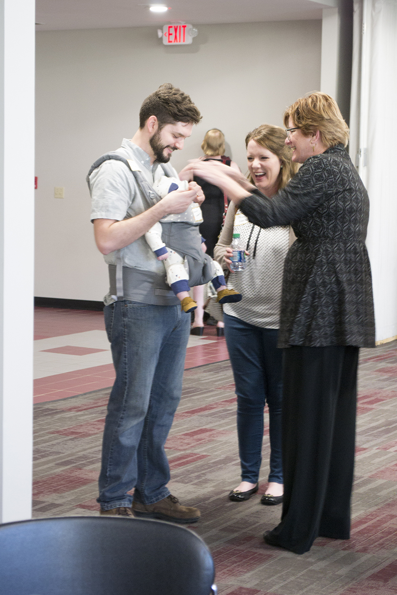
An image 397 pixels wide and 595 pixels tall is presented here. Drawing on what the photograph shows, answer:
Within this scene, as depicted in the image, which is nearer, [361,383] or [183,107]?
[183,107]

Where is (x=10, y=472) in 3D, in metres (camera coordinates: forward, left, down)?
(2.48, 0.62, 0.57)

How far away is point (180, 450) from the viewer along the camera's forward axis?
4035mm

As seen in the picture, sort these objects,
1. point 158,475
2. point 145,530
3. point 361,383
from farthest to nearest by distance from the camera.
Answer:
point 361,383
point 158,475
point 145,530

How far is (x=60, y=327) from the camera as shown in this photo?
8.27 m

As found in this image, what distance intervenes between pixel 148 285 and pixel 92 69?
7.33 meters

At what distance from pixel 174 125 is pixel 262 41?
6282 millimetres

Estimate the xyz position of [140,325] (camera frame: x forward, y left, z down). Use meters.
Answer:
(2.64, 0.20, 0.10)

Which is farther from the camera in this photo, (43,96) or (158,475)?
(43,96)

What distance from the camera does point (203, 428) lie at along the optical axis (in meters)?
4.47

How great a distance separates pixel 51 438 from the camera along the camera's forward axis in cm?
424

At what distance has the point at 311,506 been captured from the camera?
2705mm

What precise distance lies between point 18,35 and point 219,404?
316 cm

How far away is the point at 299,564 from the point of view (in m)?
2.67

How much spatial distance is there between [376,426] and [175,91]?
2693mm

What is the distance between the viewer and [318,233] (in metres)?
2.59

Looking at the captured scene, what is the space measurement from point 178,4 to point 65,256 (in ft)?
11.6

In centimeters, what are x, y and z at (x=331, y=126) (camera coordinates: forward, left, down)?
(263, -46, -59)

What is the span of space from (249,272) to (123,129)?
6.42 m

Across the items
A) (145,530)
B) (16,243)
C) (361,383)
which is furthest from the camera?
(361,383)

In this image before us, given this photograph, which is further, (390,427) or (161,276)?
(390,427)

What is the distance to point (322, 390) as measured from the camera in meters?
2.66

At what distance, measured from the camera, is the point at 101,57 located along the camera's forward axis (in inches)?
365
